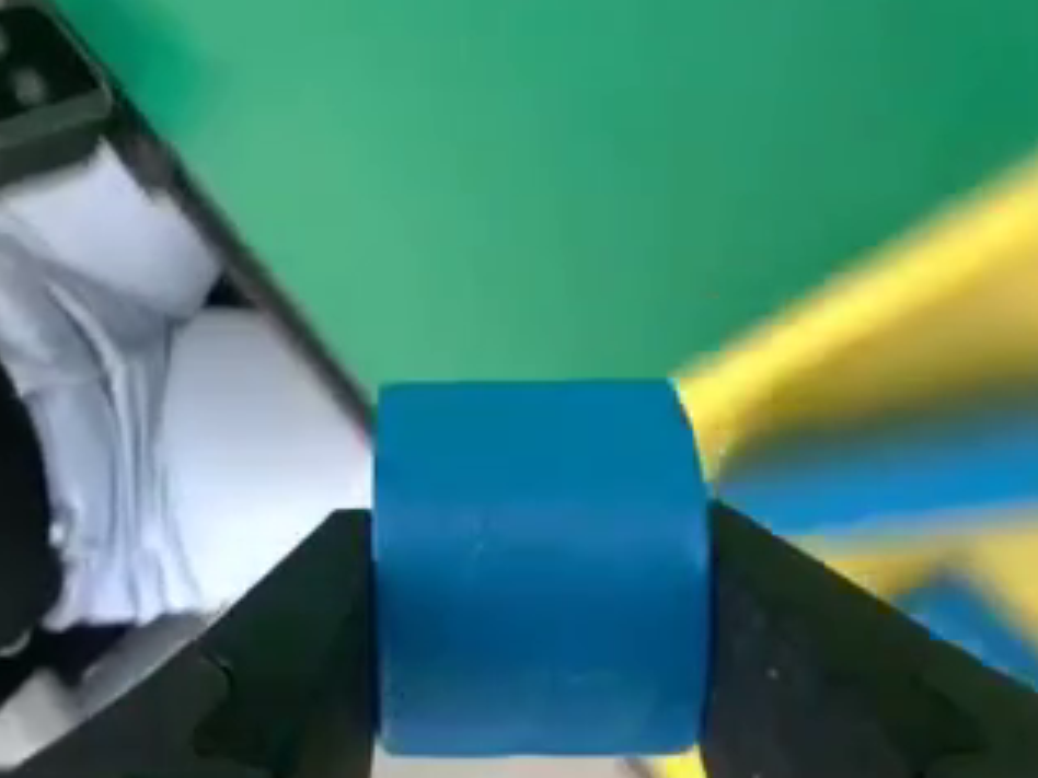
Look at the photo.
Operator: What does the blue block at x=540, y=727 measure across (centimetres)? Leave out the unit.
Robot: 2.8
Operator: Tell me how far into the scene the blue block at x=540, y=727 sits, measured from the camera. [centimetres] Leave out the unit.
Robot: 9.2
